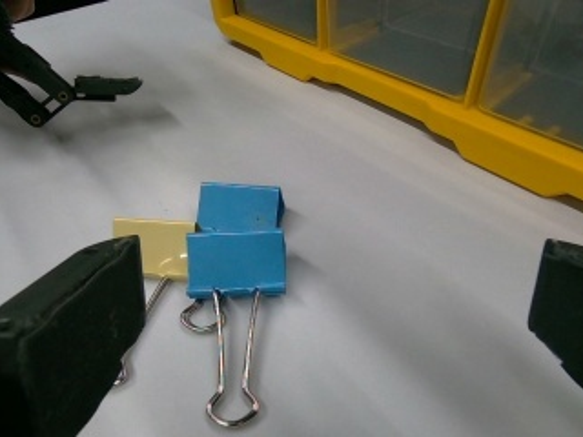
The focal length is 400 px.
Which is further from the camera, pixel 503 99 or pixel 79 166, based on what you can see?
pixel 79 166

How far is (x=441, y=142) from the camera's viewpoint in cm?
24.0

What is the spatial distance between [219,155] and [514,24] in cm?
17.4

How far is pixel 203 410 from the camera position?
14.5 cm

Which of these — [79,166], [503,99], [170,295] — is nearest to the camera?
[170,295]

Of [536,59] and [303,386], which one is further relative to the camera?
[536,59]

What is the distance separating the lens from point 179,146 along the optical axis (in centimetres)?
26.5

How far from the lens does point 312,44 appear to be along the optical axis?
298mm

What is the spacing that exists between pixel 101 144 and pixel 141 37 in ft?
0.648

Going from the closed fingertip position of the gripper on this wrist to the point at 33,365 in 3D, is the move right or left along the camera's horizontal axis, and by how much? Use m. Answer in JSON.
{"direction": "left", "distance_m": 0.046}

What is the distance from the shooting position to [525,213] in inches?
7.67

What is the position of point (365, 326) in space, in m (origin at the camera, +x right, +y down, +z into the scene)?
(0.030, 0.044, 0.162)

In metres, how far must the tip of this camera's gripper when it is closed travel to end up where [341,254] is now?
0.079

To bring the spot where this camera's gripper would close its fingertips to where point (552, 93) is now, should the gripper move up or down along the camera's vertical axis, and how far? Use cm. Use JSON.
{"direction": "up", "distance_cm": 6.6}

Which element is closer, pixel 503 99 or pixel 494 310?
pixel 494 310

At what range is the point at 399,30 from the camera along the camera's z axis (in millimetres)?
232

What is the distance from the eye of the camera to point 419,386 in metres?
0.143

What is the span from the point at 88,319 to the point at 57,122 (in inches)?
11.59

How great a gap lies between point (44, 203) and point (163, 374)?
0.146 meters

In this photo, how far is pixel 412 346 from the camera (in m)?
0.154

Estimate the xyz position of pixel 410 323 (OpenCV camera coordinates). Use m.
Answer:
(0.049, 0.043, 0.161)

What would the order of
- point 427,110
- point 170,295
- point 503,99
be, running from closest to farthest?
point 170,295, point 503,99, point 427,110

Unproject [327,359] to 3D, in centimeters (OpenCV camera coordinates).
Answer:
(1.4, 5.5, 15.3)

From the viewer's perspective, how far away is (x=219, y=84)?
1.058 ft

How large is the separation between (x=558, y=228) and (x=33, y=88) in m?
0.393

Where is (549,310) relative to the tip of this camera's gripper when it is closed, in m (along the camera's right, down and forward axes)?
(0.045, 0.013, -0.029)

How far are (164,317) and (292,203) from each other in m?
0.088
